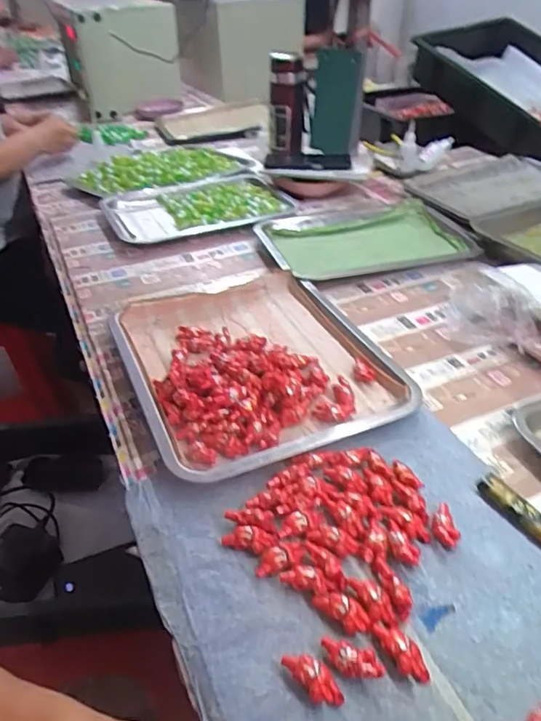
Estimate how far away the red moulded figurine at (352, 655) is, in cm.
35.2
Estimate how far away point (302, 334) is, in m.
0.59
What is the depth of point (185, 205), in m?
0.96
